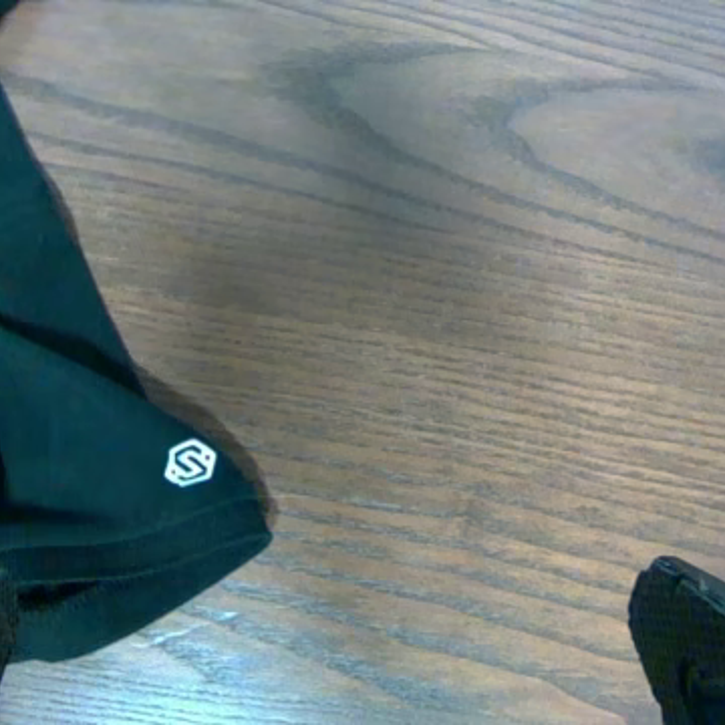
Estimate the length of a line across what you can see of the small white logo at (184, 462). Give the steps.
True size ≈ 1.8 cm
Edge pixels: (167, 459), (215, 468)
Size in pixels = sqrt((215 - 167)^2 + (468 - 459)^2) = 49 px
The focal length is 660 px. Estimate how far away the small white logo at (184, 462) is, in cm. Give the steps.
Distance from the camera = focal length * true size / size in pixels = 660 * 1.8 / 49 = 24.2 cm
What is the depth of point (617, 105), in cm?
31.0
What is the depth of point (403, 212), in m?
0.287
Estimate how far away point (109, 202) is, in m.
0.277
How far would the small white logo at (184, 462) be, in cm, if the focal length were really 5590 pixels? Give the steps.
Distance from the camera = focal length * true size / size in pixels = 5590 * 1.8 / 49 = 205.3 cm
